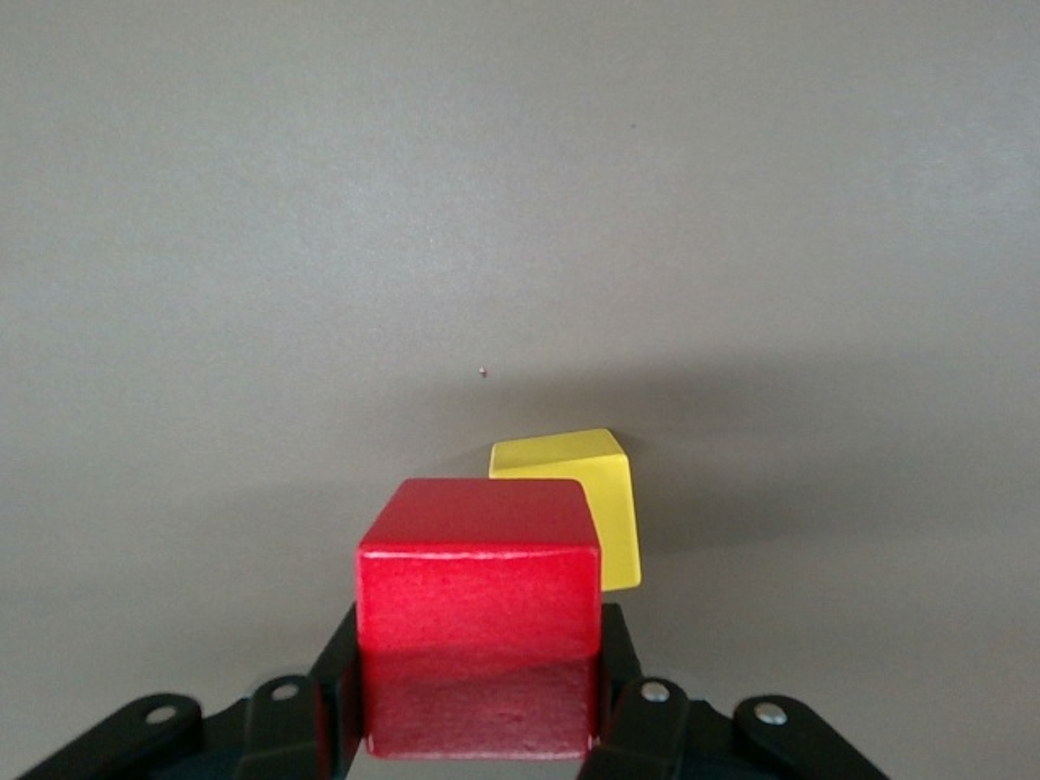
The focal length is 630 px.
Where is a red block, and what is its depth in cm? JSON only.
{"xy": [478, 569], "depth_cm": 13.5}
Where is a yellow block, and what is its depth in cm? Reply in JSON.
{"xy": [587, 455], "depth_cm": 22.2}
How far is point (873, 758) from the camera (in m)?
0.295
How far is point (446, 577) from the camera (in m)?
0.135
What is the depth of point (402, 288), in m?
0.255
